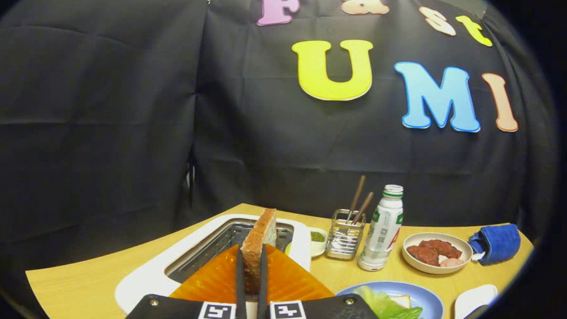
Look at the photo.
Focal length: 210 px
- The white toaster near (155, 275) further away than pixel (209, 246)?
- nope
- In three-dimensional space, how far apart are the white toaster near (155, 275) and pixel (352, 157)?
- The segment joining the white toaster near (155, 275) and pixel (352, 157) has a length of 69.7 cm.
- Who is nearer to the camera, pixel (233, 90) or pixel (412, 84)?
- Of pixel (233, 90) and pixel (412, 84), the camera is closer to pixel (412, 84).
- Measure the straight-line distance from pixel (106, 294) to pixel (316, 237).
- Between pixel (106, 294) and pixel (316, 237), the distance is 49.6 cm.
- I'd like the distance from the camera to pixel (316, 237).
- In this image, the depth of pixel (316, 237) is roughly 50.5 cm.
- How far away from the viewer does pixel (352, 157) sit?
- The estimated depth of pixel (352, 157) from the camera is 71.1 cm.
